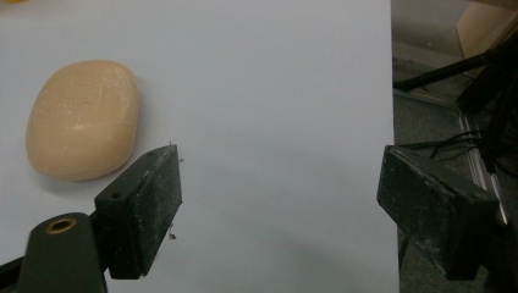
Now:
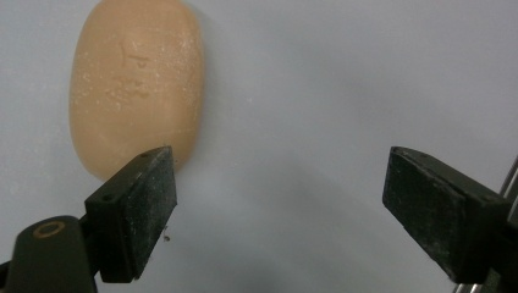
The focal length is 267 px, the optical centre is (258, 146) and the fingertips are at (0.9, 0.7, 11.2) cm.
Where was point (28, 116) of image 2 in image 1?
out of view
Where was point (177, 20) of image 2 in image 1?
[116, 67]
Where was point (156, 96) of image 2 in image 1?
[100, 102]
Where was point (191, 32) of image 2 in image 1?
[126, 72]
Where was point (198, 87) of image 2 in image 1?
[134, 99]
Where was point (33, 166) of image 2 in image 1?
out of view
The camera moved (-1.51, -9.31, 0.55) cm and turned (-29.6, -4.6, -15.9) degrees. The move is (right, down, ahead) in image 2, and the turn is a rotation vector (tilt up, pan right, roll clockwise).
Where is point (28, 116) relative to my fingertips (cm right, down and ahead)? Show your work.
Match in image 1: out of view, so can't triangulate
Depth ~ 13.0 cm
Right of the camera = (x - centre x) * depth / focal length = (28 - 258) * 13.0 / 267 = -11.2 cm
Down from the camera = (y - centre y) * depth / focal length = (116 - 146) * 13.0 / 267 = -1.5 cm
From the fingertips = (right, down, depth) - fingertips = (-11.2, -1.5, 13.0) - (0.9, 0.7, 11.2) = (-12.1, -2.2, 1.8) cm
Between the fingers? no
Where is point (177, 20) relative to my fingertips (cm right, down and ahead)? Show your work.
Match in image 1: (116, 67)
Lens distortion: small
With the camera's turn undone = (116, 67) rotated by (29.6, 4.6, 15.9) degrees = (150, -176)
Parallax in y = -176 - 20 = -196 px
Pixels from centre = -176 - 146 = -322 px
Depth = (focal length * move down - pixels from centre * move ahead) / parallax = (267 * (-9.31) - (-322) * 0.55) / (-196) = (-2485.77 - (-177.1)) / (-196) = -2308.67 / (-196) = 11.8 cm
Right of the camera = (x - centre x) * depth / focal length = (177 - 258) * 11.8 / 267 = -3.6 cm
Down from the camera = (y - centre y) * depth / focal length = (20 - 146) * 11.8 / 267 = -5.6 cm
From the fingertips = (right, down, depth) - fingertips = (-3.6, -5.6, 11.8) - (0.9, 0.7, 11.2) = (-4.5, -6.3, 0.6) cm
Between the fingers? no
